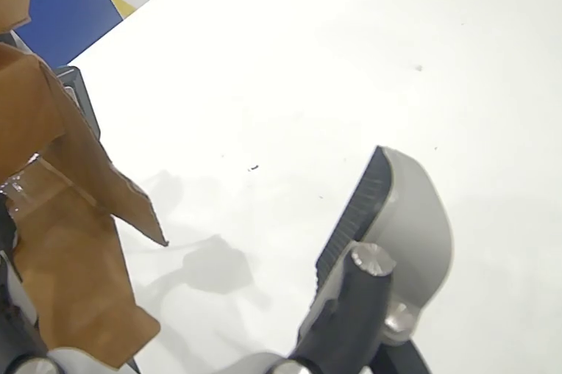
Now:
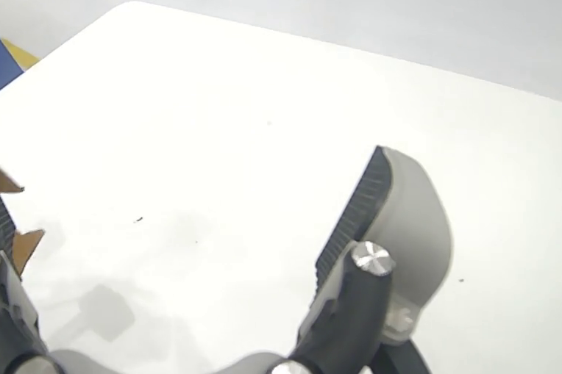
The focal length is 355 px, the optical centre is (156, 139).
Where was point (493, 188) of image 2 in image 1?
out of view
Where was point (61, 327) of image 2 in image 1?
[168, 268]
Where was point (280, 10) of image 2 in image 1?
out of view
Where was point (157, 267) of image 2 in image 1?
[276, 219]
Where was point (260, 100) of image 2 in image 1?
[411, 40]
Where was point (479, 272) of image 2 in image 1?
out of view
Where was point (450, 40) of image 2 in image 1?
out of view
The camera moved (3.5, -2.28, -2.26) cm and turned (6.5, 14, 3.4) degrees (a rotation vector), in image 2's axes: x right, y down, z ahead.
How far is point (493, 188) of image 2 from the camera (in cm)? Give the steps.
In image 1: out of view, so can't triangulate
Estimated depth ≈ 32.6 cm
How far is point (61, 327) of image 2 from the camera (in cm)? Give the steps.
In image 1: (168, 268)
Lens distortion: too large to triangulate
Estimated depth ≈ 35.0 cm
